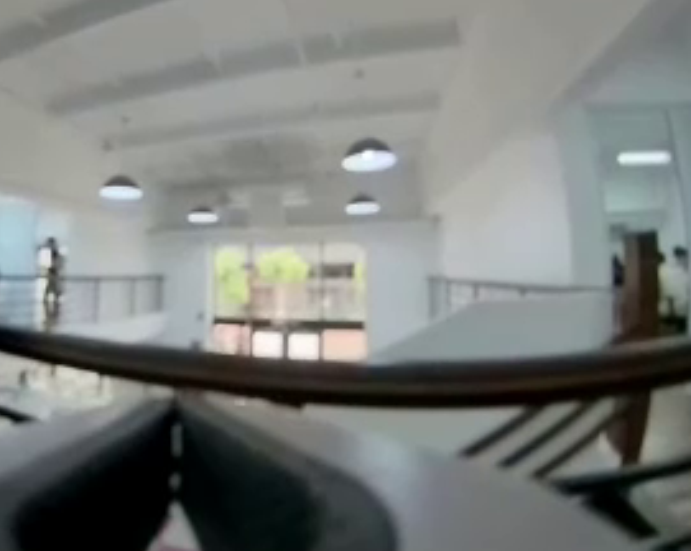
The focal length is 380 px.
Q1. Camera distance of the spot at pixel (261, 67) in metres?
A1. 3.90

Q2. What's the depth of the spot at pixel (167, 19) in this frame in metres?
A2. 2.96

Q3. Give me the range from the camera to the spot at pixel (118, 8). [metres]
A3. 2.54

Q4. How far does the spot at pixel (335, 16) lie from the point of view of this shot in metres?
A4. 3.43

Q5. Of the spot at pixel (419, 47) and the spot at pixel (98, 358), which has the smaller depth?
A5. spot at pixel (98, 358)

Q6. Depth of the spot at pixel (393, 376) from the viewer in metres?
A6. 0.65

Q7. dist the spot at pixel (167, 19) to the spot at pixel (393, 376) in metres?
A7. 3.89

